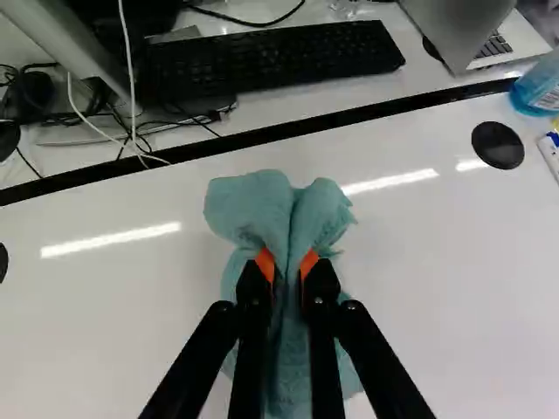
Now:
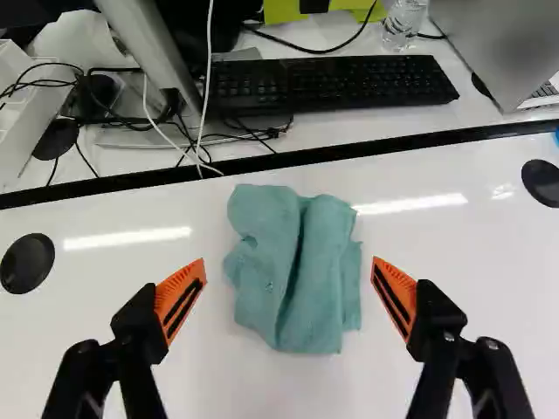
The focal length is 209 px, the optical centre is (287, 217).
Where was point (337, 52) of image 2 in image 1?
[281, 24]
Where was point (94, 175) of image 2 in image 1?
[38, 176]
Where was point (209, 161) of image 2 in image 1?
[149, 150]
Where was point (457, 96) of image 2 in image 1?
[404, 62]
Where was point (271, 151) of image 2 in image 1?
[214, 135]
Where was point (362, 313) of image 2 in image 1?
hidden
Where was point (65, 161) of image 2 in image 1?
[9, 165]
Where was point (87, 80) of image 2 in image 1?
[21, 79]
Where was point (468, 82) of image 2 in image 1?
[419, 46]
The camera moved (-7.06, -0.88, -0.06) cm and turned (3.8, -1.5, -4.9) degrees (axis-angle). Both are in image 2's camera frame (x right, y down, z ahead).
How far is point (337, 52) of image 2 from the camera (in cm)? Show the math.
Match in image 1: (281, 24)
Lens distortion: small
With the camera's turn undone = (281, 24) rotated by (-3.8, 1.5, 4.9) degrees = (302, 49)
Disparity in x = 302 - 337 = -35 px
Pixels from centre = 302 - 287 = 15 px
Depth = (focal length * move right - pixels from centre * move ahead) / disparity = (209 * (-7.06) - 15 * (-0.06)) / (-35) = (-1475.54 - (-0.9)) / (-35) = -1474.64 / (-35) = 42.1 cm
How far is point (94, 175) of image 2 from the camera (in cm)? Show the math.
Match in image 1: (38, 176)
Lens distortion: too large to triangulate
Depth by eye: about 33.8 cm
